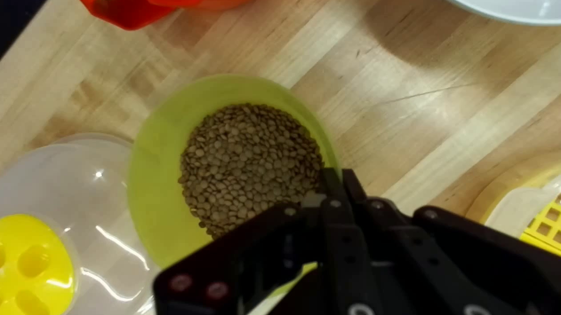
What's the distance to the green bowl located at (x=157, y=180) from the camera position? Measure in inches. ~7.9 inches.
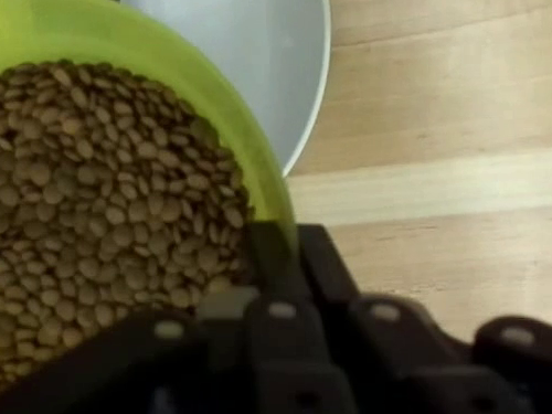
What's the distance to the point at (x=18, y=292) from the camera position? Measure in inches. ~7.8 inches.
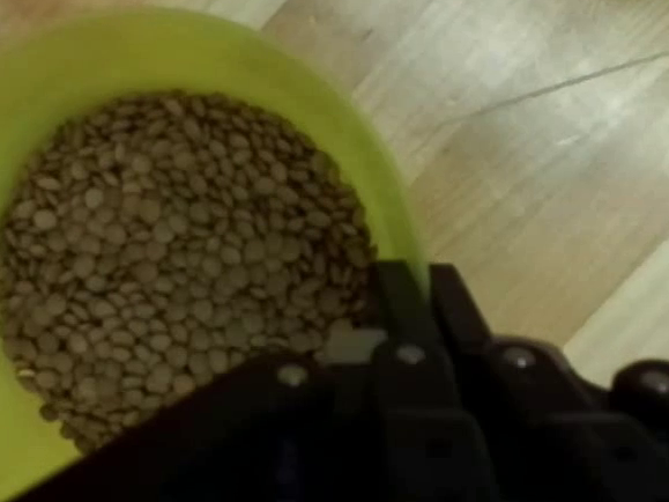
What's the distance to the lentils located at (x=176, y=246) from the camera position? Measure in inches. ~7.7 inches.
